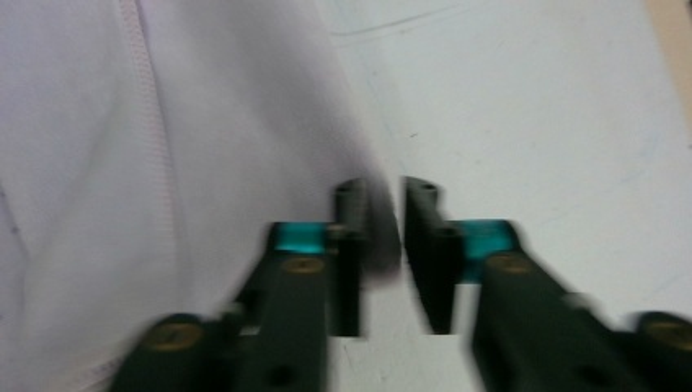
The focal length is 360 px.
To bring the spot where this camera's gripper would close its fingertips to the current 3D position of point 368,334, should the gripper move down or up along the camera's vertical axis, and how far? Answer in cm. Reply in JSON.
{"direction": "down", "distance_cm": 6.2}

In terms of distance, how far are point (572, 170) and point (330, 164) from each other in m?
0.149

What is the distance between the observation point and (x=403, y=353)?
17.9 centimetres

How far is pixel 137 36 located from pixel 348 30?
95mm

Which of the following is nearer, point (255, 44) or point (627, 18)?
point (255, 44)

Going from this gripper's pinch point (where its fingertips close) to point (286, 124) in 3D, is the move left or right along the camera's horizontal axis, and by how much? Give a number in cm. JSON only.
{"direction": "left", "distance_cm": 3.7}

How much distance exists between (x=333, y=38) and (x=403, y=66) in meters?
0.039

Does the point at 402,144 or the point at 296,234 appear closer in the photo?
the point at 296,234

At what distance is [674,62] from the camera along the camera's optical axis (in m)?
0.240

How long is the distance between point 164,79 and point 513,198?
0.187 meters

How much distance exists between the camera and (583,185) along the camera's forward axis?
213mm

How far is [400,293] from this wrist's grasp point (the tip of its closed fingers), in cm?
8.3

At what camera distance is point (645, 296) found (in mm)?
217

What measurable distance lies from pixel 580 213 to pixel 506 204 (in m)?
0.052

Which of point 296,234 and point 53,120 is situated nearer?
point 296,234

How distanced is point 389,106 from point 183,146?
9.9 cm

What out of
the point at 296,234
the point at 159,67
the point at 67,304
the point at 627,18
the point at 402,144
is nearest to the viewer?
the point at 296,234

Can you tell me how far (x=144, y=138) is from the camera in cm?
15.0

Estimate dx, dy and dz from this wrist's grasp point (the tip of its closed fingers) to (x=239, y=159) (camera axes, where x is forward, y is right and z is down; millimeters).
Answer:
(49, -57, -23)

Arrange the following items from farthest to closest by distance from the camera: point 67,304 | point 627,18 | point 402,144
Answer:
1. point 627,18
2. point 402,144
3. point 67,304

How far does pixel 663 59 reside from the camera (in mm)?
237

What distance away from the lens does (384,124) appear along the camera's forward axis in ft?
0.589

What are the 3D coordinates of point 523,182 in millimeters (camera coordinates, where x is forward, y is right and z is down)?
(202, 102, -8)

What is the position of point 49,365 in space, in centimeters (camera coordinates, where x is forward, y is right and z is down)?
(12.4, -10.4, 6.0)

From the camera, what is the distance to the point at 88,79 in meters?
0.146

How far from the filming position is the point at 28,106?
14.0cm

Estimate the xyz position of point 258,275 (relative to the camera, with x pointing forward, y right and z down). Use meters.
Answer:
(0.073, -0.018, 0.016)
